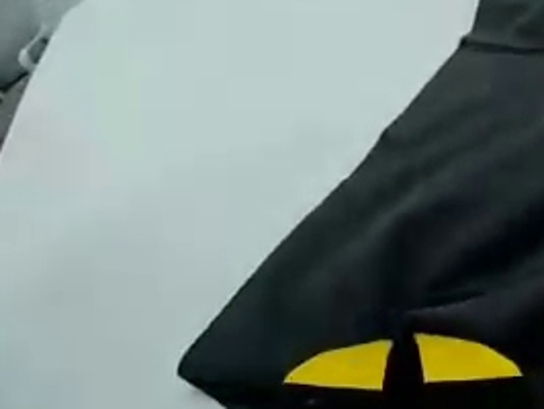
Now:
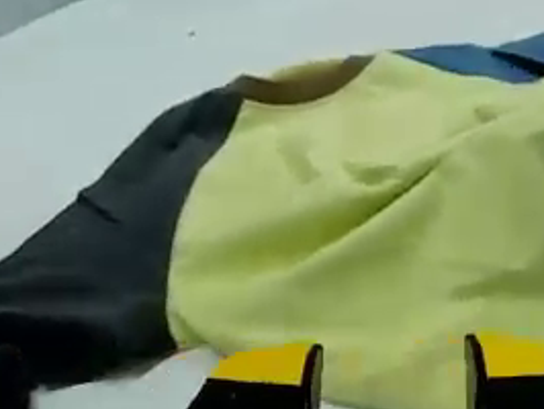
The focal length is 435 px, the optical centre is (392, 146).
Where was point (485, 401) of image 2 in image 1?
on the gripper
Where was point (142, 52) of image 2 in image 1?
out of view
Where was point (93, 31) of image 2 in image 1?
out of view
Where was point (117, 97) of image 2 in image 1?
out of view
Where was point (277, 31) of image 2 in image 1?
out of view
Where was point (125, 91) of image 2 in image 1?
out of view
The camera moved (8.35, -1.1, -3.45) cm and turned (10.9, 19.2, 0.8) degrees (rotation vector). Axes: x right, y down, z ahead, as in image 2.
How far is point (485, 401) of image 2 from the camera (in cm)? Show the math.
Match in image 1: it moves with the camera, so can't triangulate
Estimated depth ≈ 7.3 cm
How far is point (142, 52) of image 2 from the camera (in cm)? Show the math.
Match in image 1: out of view, so can't triangulate
Estimated depth ≈ 43.5 cm
